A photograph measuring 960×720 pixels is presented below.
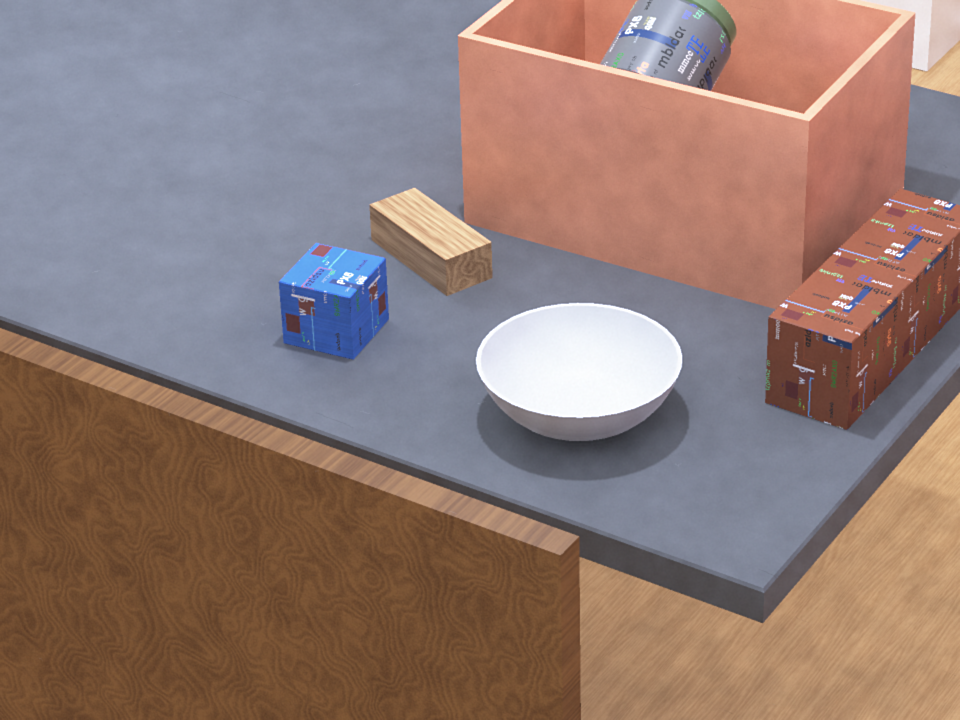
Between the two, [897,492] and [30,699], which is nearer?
[30,699]

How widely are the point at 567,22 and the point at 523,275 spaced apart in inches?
9.81

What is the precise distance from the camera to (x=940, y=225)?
6.708 ft

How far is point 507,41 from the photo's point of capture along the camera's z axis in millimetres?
2180

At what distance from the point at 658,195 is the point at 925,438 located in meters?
1.053

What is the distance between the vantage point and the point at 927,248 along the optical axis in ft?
6.619

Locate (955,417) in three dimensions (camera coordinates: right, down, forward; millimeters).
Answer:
(542, 66, 3095)

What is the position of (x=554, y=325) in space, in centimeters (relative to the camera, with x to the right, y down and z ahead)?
(5.5, -2.6, 202.0)

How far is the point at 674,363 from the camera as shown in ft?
6.439

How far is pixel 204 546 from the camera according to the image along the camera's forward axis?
166.3 centimetres

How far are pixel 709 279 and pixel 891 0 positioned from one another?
1750 millimetres

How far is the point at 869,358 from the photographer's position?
76.90 inches

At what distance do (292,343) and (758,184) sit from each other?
0.373 metres

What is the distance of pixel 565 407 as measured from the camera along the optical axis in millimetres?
1985

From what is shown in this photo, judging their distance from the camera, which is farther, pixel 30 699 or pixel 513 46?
pixel 513 46

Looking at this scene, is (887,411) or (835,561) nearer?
(887,411)

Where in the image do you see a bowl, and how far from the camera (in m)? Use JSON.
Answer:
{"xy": [579, 369], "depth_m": 2.018}

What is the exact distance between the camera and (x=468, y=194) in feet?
7.214
